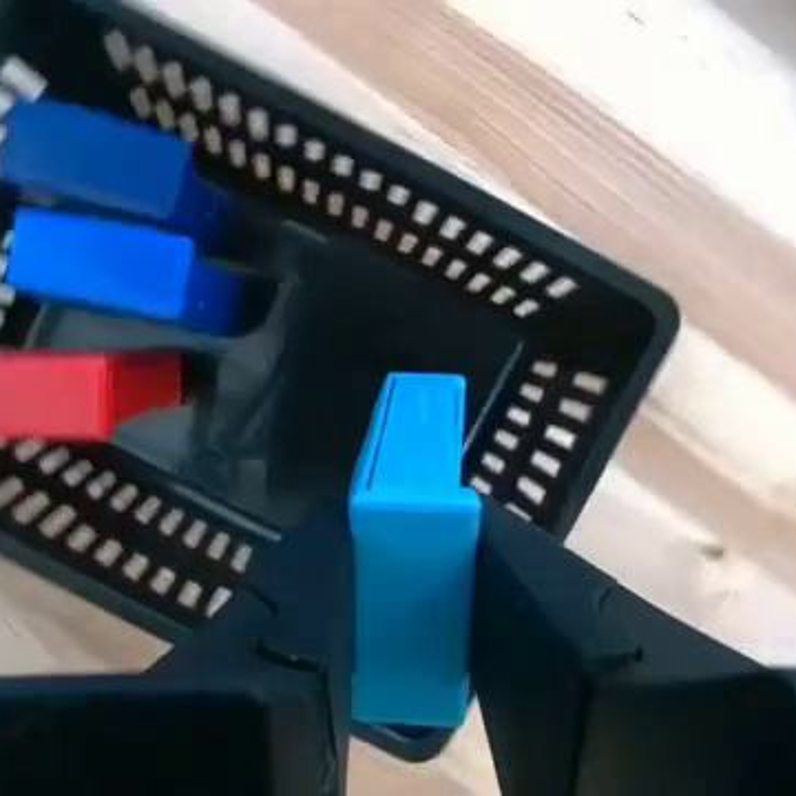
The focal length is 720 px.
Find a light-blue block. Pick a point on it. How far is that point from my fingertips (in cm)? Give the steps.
Where the fingertips would meet: pixel (417, 520), depth ≈ 10.9 cm
Light-blue block: pixel (414, 511), depth ≈ 8.7 cm
Ahead = object depth − fingertip depth = 8.7 − 10.9 = -2.2 cm
Right of the fingertips ≈ -0.3 cm
Down from the fingertips ≈ -0.5 cm
Distance = √(ahead² + right² + down²) = √((-2.2)² + (-0.3)² + (-0.5)²) = 2.3 cm
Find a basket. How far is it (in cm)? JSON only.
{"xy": [116, 520], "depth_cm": 17.0}
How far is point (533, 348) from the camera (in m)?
0.19
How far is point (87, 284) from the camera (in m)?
0.13
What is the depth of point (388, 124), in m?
0.19
